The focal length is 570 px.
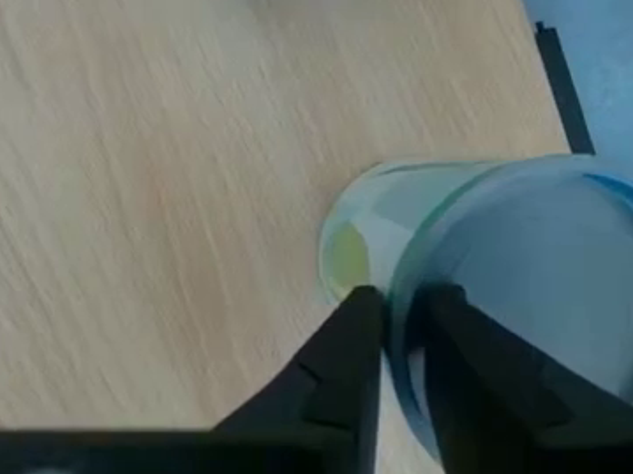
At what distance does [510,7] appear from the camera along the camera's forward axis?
0.562 feet

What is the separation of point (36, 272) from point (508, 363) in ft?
0.45

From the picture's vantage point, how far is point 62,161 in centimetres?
15.9

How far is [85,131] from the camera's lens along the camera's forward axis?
15.8 cm

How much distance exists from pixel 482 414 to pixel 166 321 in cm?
11.7

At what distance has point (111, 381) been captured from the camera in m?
0.17

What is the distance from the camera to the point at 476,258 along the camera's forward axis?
110 mm

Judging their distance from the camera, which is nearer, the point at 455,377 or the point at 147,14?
the point at 455,377

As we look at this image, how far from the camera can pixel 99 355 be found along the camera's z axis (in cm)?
16.8

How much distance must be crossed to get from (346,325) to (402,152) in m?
0.10

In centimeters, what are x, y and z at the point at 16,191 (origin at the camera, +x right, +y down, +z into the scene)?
(-8.2, -1.3, 15.8)

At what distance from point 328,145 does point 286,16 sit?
0.04 metres

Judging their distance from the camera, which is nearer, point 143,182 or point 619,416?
point 619,416

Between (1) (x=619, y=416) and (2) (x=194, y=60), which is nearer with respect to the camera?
(1) (x=619, y=416)

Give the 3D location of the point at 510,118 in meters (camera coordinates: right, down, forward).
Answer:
(0.062, -0.038, 0.177)

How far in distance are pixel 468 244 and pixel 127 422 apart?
12.0cm

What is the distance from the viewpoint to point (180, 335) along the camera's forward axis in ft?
0.56

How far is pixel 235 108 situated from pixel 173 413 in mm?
93

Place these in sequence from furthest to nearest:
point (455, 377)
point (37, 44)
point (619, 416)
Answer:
1. point (37, 44)
2. point (455, 377)
3. point (619, 416)

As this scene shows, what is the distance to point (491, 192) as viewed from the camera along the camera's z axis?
0.337ft

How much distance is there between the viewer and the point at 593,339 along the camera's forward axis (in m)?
0.12

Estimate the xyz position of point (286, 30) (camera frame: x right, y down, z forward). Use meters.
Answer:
(-0.009, -0.060, 0.163)

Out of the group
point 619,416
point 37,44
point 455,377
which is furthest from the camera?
point 37,44
